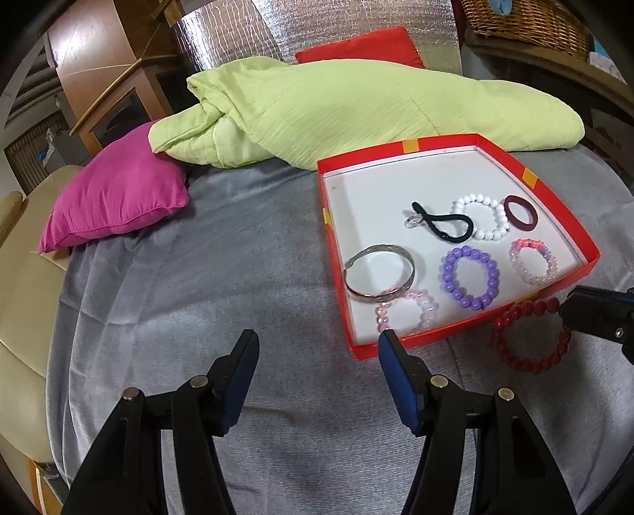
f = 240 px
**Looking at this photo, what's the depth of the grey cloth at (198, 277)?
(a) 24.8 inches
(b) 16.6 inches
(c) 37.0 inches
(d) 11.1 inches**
(d)

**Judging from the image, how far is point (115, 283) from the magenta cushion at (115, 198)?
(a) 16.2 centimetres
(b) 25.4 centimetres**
(a)

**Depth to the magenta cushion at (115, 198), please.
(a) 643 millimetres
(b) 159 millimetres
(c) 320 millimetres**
(c)

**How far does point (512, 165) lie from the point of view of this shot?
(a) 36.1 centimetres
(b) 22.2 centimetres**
(b)

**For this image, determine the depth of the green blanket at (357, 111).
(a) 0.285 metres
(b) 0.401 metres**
(a)

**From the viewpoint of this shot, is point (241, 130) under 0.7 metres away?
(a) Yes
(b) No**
(a)

